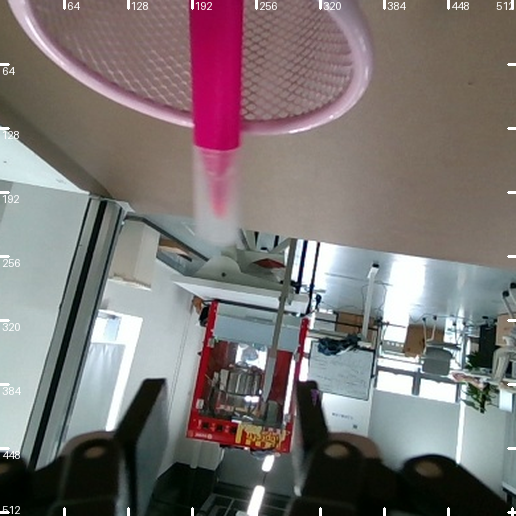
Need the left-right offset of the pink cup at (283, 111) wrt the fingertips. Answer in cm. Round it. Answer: Right by 2 cm.
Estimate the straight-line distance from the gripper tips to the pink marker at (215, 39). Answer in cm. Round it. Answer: ~11 cm.
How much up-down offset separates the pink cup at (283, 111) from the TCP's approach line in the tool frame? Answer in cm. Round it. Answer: Up by 9 cm.
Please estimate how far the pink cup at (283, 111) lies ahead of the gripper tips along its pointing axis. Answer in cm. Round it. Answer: ~1 cm.
